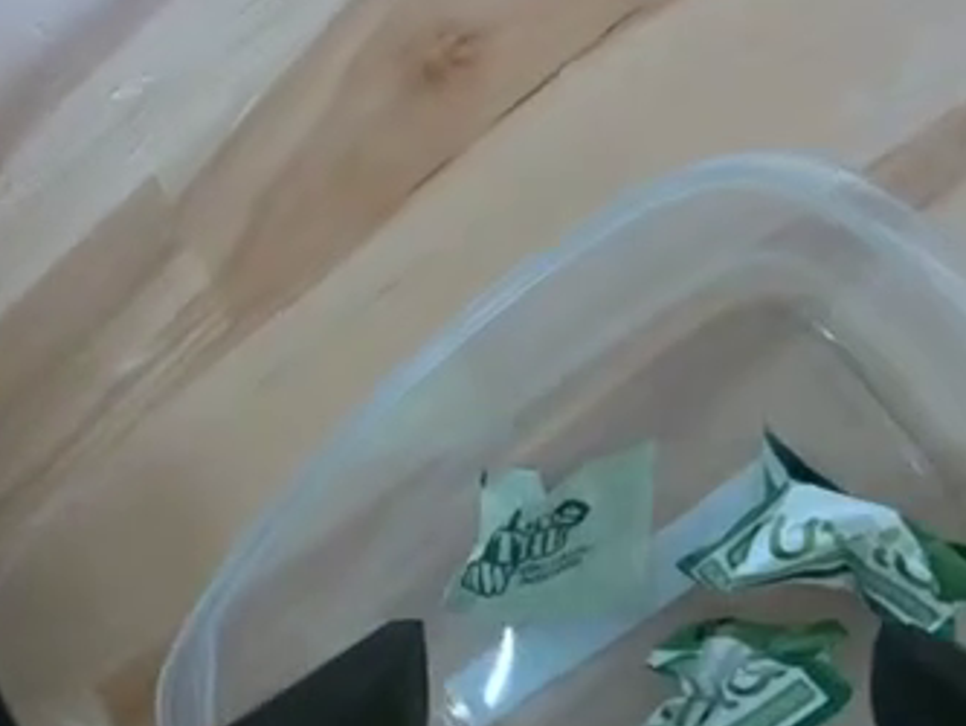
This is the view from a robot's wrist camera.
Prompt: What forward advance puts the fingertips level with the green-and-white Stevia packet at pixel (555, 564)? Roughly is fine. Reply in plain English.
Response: Around 72 mm forward.

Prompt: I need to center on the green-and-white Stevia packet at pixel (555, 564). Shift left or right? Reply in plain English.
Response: From what I can see, left.

